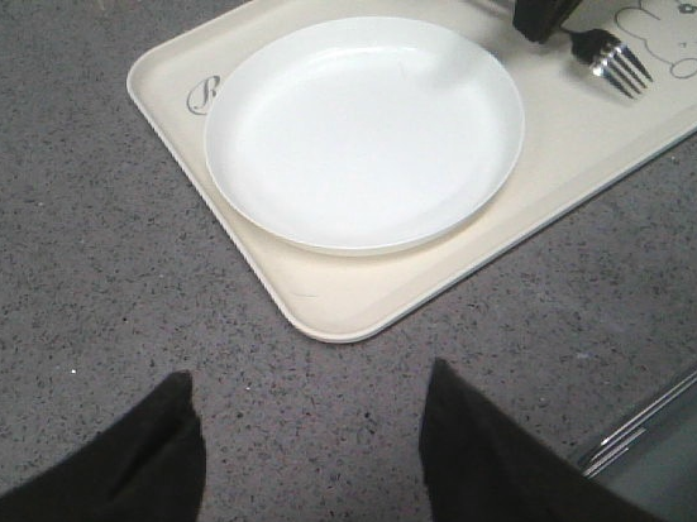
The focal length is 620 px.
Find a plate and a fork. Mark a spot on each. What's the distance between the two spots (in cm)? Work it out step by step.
Plate: pixel (362, 133), depth ≈ 37.6 cm
Fork: pixel (598, 49), depth ≈ 36.7 cm
Gap across the image ≈ 14.5 cm
Depth gap = 37.6 - 36.7 = 0.9 cm
Straight-line distance = sqrt(gap across the image^2 + depth gap^2) = sqrt(14.5^2 + 0.9^2) = 14.5 cm
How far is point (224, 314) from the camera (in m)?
0.32
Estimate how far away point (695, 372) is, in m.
0.28
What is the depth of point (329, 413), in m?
0.29
